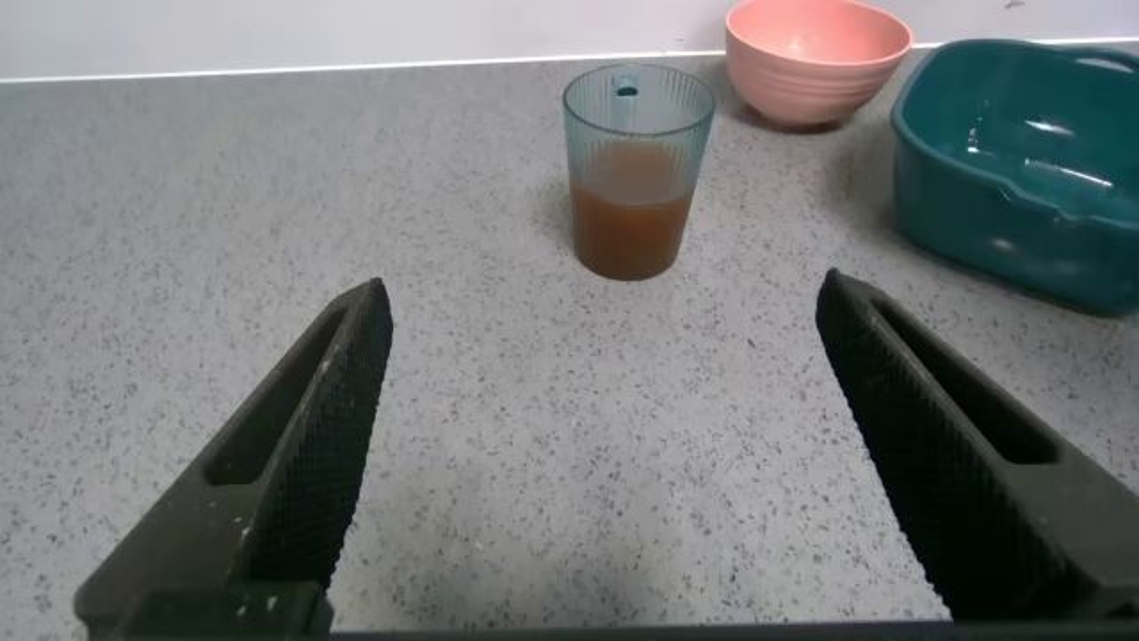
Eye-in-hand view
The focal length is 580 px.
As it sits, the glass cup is 107 millimeters tall.
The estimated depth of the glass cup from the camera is 295 millimeters.
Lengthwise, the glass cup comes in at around 131 millimeters.
